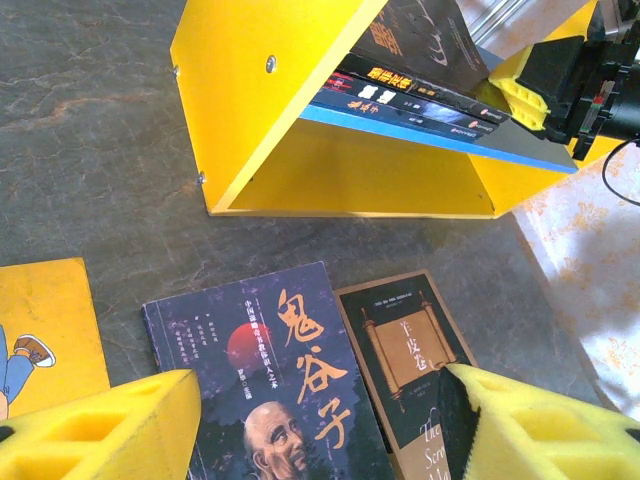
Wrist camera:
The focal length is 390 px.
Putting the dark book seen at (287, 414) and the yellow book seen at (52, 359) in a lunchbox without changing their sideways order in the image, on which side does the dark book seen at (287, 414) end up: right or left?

Right

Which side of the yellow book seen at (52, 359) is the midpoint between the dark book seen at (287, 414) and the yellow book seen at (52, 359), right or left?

Right

